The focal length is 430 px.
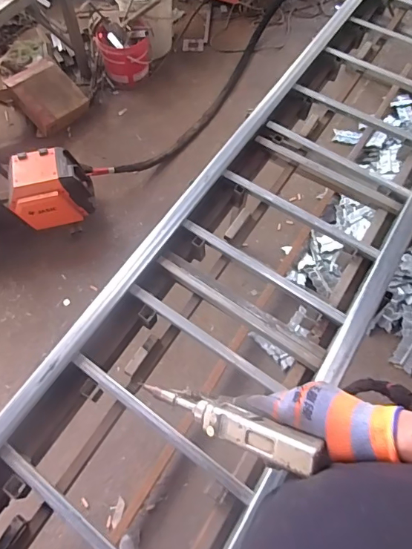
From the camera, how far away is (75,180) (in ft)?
5.455

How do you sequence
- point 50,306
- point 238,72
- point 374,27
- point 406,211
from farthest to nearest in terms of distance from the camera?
1. point 238,72
2. point 50,306
3. point 374,27
4. point 406,211

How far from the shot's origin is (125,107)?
7.564 feet

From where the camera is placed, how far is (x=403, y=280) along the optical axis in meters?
1.761

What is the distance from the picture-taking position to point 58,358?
0.778 m

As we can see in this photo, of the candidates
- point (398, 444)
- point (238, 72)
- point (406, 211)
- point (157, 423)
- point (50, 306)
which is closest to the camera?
point (398, 444)

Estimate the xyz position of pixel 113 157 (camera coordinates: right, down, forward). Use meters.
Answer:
(-0.486, -0.616, 2.182)

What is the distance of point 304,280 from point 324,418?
4.306 ft

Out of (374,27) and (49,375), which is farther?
(374,27)

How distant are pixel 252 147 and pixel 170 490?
3.772 feet

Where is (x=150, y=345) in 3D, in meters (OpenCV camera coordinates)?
(-0.107, 0.130, 0.834)

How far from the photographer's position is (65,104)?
7.073 ft

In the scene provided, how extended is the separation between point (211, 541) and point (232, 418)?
32.1 centimetres

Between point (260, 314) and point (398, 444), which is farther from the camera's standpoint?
point (260, 314)

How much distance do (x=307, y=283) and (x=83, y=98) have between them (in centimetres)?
149.9

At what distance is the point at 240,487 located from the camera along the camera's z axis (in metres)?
0.734

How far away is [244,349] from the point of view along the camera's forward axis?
64.59 inches

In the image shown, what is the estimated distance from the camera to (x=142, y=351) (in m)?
0.829

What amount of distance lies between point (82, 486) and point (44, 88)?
183.1cm

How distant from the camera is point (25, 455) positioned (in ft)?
2.491

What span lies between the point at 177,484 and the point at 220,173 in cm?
108.4

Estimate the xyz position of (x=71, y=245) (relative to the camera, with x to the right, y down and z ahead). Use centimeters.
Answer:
(-59.1, -13.2, 185.6)

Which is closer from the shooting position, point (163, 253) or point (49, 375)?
point (49, 375)
